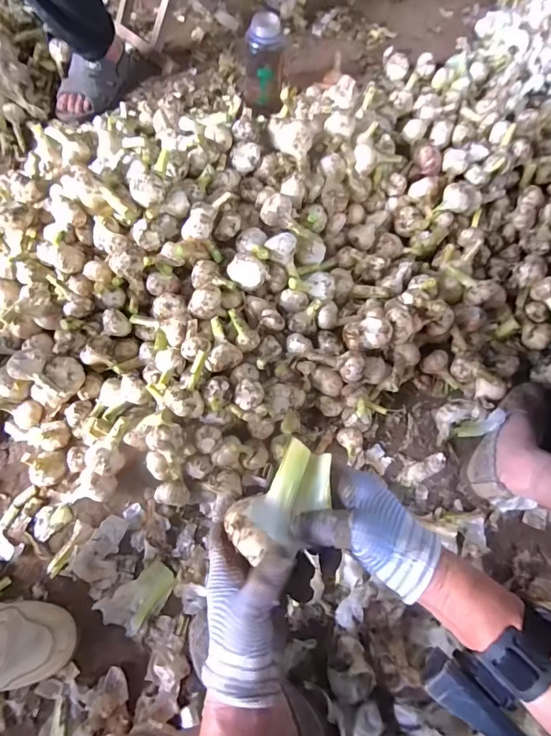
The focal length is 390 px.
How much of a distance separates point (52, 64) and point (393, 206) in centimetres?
96.1

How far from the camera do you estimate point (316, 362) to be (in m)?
0.659

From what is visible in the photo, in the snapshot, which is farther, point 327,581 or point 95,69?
point 95,69

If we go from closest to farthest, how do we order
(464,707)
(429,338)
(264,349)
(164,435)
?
(464,707)
(164,435)
(264,349)
(429,338)

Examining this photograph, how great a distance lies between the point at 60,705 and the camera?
532 mm

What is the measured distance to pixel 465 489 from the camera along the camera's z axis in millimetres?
653

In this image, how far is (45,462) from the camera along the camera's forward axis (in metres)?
0.627

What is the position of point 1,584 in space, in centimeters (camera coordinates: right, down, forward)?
(-41.8, 33.0, 59.7)

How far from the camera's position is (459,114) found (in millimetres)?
888

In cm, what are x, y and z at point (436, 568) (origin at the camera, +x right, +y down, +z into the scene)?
(12.2, 15.0, 29.4)

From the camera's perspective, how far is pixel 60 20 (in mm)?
846

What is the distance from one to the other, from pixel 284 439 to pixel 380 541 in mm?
366

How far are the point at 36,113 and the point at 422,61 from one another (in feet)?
3.322

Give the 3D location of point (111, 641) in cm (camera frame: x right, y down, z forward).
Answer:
(-23.9, 39.8, 56.7)

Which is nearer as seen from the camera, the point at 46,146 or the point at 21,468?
the point at 21,468

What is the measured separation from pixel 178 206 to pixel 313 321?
12.16 inches

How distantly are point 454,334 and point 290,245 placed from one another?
13.15 inches

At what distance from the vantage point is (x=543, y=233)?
2.558 ft

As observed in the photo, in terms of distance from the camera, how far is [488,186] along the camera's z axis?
820mm

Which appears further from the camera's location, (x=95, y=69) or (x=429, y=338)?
(x=95, y=69)

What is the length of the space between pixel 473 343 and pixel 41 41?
1331 millimetres

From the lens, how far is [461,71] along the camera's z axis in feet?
3.557

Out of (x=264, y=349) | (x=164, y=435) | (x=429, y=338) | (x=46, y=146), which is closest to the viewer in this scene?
(x=164, y=435)
